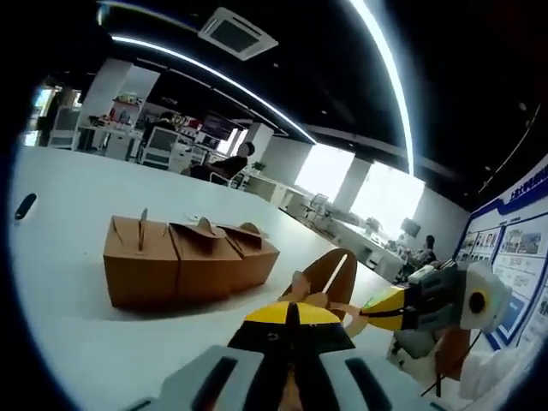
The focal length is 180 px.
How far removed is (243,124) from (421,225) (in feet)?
20.46

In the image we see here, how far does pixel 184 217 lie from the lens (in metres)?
0.47

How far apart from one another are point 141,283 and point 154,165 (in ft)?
8.35

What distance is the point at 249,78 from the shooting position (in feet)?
9.04

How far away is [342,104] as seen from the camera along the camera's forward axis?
2.75 metres

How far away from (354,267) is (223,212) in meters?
0.57

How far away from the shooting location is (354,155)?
4.58 metres

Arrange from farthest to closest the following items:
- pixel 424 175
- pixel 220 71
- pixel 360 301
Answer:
pixel 424 175
pixel 220 71
pixel 360 301

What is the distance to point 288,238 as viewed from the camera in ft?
2.37

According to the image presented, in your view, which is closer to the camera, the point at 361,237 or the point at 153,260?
the point at 153,260

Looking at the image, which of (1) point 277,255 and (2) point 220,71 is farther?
(2) point 220,71

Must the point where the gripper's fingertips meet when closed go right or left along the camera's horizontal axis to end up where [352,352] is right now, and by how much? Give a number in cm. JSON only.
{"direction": "right", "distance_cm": 2.7}

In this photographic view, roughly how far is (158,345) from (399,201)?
4.66 metres

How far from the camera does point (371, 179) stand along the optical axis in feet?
13.85

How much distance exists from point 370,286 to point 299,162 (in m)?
5.26

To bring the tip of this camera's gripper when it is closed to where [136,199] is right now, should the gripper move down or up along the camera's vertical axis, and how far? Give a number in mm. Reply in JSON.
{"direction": "up", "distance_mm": 107}

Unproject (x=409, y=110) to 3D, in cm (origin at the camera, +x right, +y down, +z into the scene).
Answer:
(171.4, -151.3, 175.2)

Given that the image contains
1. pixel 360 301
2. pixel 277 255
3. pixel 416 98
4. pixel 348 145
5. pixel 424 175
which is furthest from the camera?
pixel 348 145

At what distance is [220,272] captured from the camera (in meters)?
0.24

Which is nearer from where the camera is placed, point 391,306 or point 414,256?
point 391,306

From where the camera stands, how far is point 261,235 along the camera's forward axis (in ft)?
1.04

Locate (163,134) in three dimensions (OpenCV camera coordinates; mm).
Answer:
(-1639, -1123, 1803)

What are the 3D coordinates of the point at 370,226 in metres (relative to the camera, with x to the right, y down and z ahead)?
(1.442, 0.127, 2.907)

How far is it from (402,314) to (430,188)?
15.515 ft

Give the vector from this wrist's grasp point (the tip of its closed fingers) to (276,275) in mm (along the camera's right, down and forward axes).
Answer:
(-23, 83, 294)

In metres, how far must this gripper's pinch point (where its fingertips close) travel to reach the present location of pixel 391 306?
0.12

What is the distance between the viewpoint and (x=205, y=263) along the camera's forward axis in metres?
0.21
